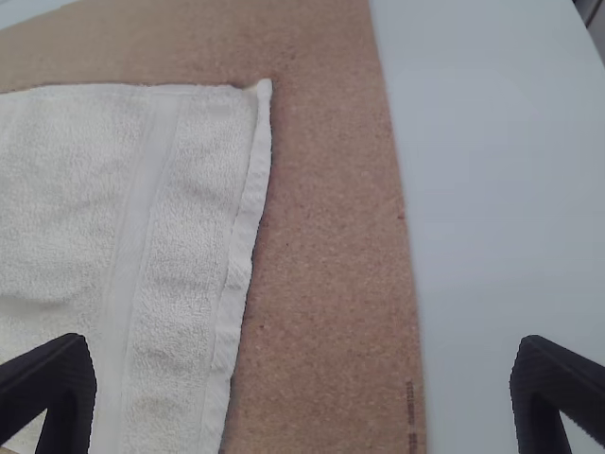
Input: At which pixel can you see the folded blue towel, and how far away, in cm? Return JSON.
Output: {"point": null, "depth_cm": null}
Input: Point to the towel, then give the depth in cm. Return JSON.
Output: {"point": [180, 207], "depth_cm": 30.6}
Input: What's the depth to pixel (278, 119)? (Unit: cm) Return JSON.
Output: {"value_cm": 32.2}
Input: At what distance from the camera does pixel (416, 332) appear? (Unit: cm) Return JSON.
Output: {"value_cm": 27.8}
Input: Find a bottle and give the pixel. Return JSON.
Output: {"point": null}
